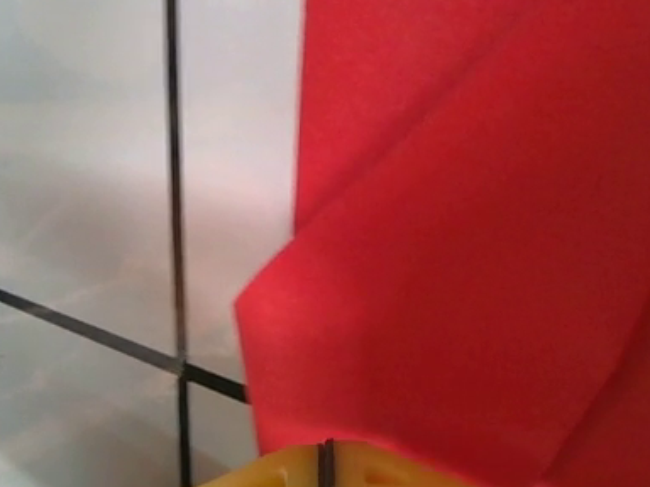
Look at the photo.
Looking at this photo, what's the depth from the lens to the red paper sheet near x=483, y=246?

9.2 cm.

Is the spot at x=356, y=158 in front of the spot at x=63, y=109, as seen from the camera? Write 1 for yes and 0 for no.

1

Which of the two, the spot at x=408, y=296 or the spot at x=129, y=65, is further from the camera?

The spot at x=129, y=65, I'd say.

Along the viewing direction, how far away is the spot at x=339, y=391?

It's about 11.3 cm away.

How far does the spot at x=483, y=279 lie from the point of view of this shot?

About 9.3 cm.

